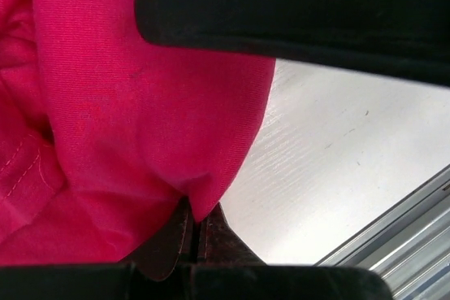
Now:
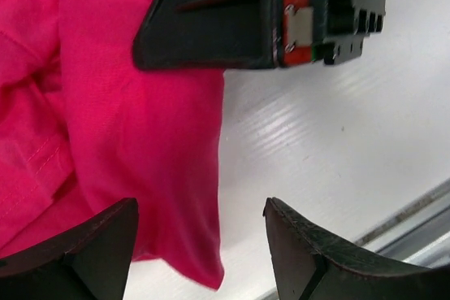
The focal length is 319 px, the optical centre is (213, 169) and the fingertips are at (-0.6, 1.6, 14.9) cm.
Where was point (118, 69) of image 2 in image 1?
[121, 42]
